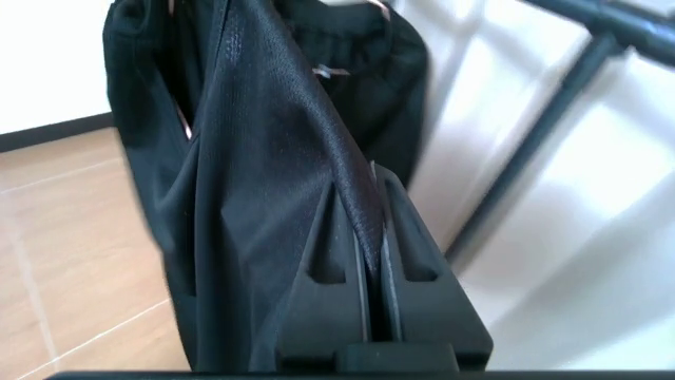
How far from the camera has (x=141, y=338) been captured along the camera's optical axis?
103.5 centimetres

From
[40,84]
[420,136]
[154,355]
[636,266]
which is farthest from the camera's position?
[40,84]

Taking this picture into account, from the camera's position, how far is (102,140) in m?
1.60

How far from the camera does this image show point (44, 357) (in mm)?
938

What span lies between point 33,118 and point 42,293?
814mm

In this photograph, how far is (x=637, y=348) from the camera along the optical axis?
50.0cm

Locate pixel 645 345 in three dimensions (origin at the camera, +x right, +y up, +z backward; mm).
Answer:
(457, -227, -490)

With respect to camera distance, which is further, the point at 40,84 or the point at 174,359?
the point at 40,84

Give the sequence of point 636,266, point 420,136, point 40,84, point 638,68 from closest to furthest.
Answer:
point 638,68 → point 636,266 → point 420,136 → point 40,84

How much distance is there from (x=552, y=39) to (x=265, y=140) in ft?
1.66

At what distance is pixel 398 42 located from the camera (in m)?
0.55

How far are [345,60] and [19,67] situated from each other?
1451mm

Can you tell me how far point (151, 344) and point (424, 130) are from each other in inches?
39.81

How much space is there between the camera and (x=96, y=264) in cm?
116.9

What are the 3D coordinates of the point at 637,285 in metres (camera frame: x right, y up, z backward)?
(0.440, -0.137, -0.485)

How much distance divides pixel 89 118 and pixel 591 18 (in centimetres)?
189.9

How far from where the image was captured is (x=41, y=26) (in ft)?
4.09

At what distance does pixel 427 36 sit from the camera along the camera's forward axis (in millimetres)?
587

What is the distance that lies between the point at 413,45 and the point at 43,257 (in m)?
1.35

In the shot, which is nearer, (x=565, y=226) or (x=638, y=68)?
(x=638, y=68)

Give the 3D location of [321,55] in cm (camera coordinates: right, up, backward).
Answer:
(-2.2, 21.9, -54.8)

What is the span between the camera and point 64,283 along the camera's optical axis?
1095 mm
